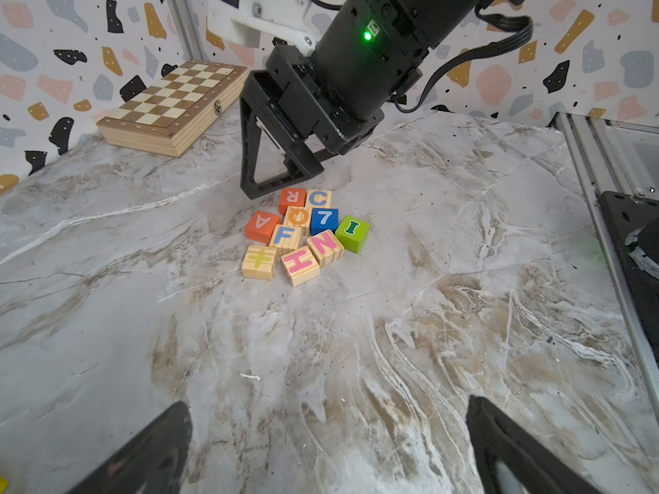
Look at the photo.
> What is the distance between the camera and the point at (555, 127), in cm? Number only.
49
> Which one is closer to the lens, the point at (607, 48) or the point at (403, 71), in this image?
point at (403, 71)
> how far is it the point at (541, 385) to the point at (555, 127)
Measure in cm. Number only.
47
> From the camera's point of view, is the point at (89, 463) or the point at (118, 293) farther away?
point at (118, 293)
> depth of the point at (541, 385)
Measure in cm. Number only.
22
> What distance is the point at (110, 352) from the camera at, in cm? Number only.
23
